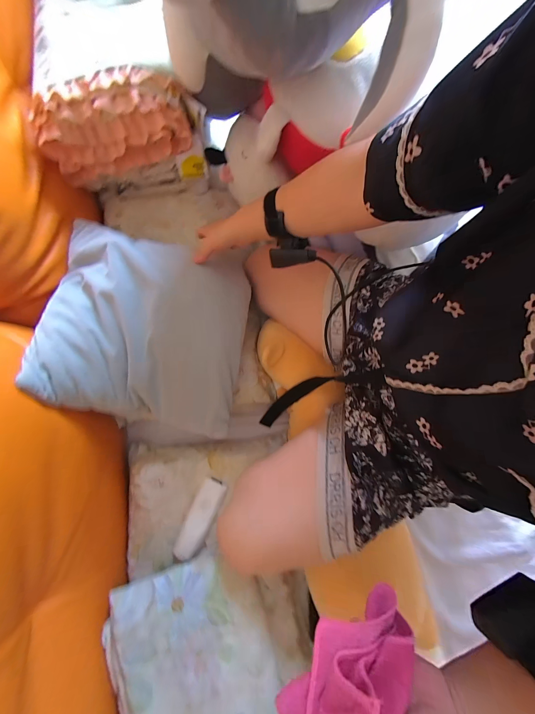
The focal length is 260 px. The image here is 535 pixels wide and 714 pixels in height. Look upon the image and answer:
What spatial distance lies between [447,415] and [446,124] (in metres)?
0.25

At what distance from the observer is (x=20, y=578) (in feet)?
1.14

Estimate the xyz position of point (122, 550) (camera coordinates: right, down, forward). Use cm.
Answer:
(-27.7, 36.8, 48.9)

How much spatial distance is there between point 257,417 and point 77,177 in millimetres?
631

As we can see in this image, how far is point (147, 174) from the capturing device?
22.73 inches

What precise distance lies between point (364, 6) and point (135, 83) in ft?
1.23

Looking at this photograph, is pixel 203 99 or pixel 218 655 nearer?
pixel 218 655

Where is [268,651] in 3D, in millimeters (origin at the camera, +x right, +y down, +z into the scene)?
(3, 519, 452)

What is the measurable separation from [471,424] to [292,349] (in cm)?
32.2

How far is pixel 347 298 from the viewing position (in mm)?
468

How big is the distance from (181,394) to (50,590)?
1.084 feet

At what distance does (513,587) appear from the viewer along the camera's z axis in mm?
249

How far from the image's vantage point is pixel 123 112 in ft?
1.48

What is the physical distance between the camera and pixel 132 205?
619mm

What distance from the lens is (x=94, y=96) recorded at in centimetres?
43.7

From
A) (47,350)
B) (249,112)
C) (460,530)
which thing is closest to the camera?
(47,350)

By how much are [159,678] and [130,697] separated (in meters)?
0.05

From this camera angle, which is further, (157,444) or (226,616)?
(157,444)

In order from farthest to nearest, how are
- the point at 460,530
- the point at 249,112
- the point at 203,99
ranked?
the point at 460,530
the point at 249,112
the point at 203,99

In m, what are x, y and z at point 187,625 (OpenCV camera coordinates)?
(-0.134, 0.447, 0.426)

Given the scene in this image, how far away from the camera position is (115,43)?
21.06 inches

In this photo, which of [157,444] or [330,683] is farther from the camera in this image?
[157,444]

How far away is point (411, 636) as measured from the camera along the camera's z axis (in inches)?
9.40
